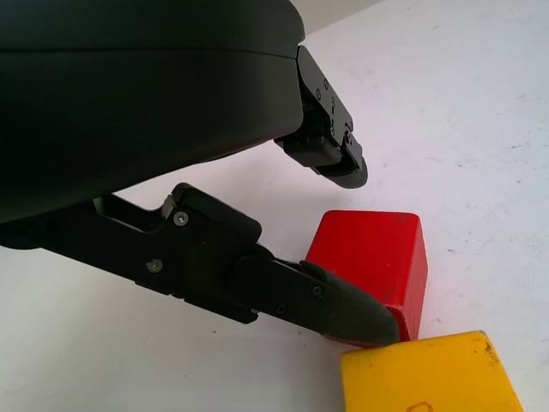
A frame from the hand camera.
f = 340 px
Q1. Tell me the distance between the camera and the spot at column 166, row 334. Round it. Tell me briefly.
A1. The spot at column 166, row 334 sits about 22 cm away.

